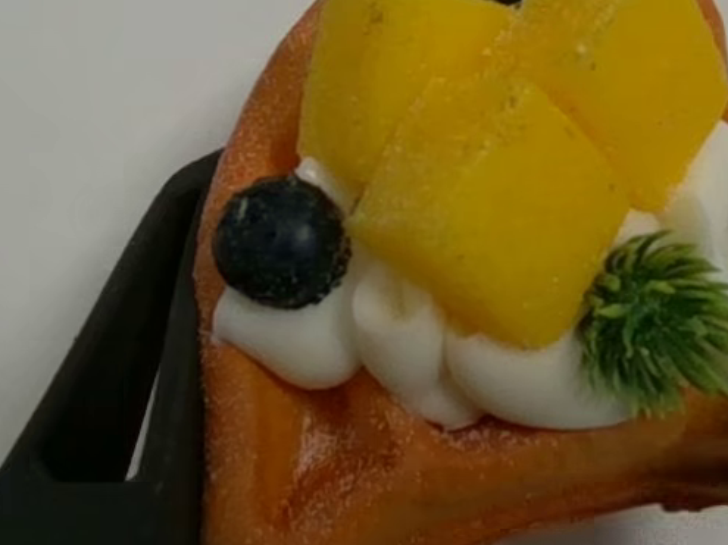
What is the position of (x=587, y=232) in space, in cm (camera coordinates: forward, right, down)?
(8.5, 2.0, -0.4)

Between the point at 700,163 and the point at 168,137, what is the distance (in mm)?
105

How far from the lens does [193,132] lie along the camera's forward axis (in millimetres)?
169

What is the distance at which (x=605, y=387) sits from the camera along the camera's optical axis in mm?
85

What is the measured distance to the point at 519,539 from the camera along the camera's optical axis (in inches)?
5.51

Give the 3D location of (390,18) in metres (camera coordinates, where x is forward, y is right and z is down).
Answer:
(0.089, 0.003, -0.024)

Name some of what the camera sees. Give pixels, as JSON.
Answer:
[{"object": "triangle bread", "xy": [481, 271]}]

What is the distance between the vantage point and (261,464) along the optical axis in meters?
0.091

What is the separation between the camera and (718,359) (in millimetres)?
86

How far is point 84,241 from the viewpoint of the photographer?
0.532ft

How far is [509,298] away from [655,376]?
15 millimetres

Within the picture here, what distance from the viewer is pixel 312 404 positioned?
0.095 metres

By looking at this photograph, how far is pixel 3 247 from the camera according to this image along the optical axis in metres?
0.163
